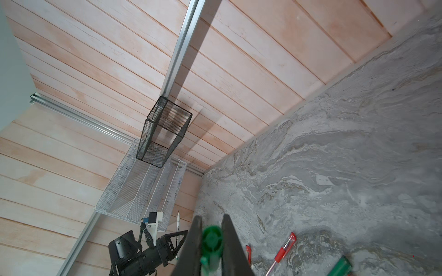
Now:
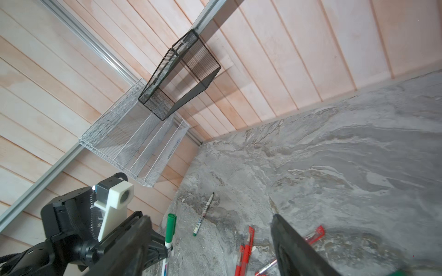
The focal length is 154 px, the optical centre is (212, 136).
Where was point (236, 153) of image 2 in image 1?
[229, 178]
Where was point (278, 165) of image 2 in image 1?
[259, 182]
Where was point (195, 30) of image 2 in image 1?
[163, 94]
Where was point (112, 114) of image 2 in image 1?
[118, 177]
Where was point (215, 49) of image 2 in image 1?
[185, 101]
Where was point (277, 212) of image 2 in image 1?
[264, 228]
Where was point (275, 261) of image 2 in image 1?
[267, 273]
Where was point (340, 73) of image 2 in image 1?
[284, 91]
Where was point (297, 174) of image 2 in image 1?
[273, 188]
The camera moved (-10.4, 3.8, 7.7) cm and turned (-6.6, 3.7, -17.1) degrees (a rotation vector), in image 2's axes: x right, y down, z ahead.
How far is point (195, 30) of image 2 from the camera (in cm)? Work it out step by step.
Same point in image 1: (163, 94)
Lens distortion: small, but non-square pixels can throw off triangulation
Estimated depth ~ 45.9 cm
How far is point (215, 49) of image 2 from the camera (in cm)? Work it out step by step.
Same point in image 1: (185, 101)
Lens distortion: small, but non-square pixels can throw off triangulation
Estimated depth ~ 52.4 cm
